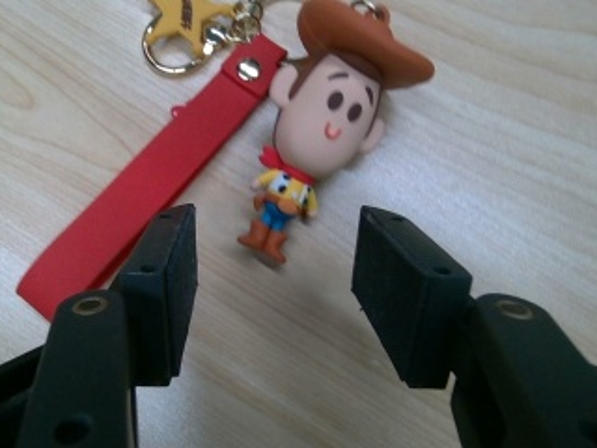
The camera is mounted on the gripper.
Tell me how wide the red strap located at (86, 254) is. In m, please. 0.017 m
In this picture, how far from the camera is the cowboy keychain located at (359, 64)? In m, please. 0.107 m
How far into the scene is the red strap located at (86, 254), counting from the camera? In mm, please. 114 mm
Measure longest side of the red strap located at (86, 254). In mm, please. 107 mm
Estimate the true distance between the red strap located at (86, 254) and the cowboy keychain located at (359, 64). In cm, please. 9.1 cm
